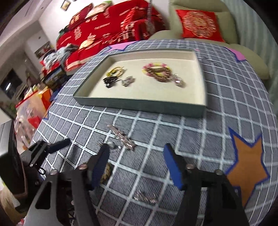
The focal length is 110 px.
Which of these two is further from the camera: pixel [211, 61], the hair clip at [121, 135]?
pixel [211, 61]
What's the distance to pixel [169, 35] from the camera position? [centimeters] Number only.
58.1
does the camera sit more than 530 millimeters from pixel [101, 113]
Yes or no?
no
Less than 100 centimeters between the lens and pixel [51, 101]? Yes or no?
yes
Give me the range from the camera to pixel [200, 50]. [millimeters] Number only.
277
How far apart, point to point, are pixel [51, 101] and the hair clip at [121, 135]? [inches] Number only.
23.4
